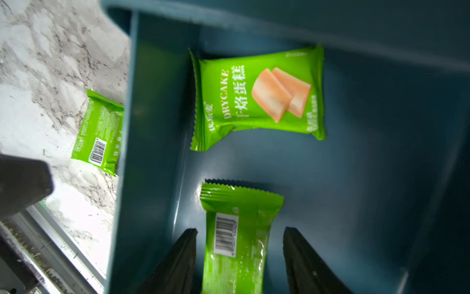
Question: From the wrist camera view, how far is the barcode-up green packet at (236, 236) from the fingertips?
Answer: ~0.4 inches

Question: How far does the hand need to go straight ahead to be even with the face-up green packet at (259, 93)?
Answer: ~1.2 inches

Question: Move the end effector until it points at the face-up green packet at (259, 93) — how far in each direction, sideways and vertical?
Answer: 0.5 inches to the right, then 2.8 inches up

